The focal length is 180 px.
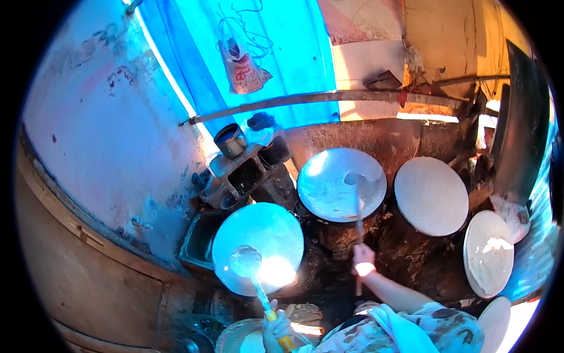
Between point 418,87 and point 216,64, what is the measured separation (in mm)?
988

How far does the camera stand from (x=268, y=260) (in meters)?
0.578

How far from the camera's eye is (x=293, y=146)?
111.8 centimetres

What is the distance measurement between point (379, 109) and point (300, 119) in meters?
0.441

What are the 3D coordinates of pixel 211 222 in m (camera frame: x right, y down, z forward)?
(-0.586, 0.303, 1.239)

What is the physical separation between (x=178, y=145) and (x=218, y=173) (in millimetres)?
501

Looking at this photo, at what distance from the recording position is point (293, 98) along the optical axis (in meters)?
0.790

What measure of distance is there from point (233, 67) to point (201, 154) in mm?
794

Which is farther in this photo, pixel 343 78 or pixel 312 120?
pixel 312 120

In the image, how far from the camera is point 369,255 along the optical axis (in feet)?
1.534

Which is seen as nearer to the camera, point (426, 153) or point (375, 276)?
point (375, 276)

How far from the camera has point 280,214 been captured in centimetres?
69.3

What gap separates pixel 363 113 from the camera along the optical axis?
82.4cm

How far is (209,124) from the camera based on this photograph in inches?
44.16

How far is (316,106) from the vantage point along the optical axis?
2.840ft

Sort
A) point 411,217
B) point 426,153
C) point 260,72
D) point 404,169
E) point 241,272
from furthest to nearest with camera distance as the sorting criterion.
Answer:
point 426,153 > point 260,72 > point 404,169 > point 411,217 > point 241,272

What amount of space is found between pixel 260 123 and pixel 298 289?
0.805 metres

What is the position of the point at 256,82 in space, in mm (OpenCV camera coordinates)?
(-155, -461, 736)

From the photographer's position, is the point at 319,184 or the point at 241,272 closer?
the point at 241,272

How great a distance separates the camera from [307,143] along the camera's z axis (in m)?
1.074

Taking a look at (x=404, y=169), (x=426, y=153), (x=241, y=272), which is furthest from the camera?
(x=426, y=153)

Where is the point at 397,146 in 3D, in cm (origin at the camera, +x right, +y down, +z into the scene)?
(63.9, -21.3, 91.0)

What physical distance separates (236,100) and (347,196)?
0.769 meters
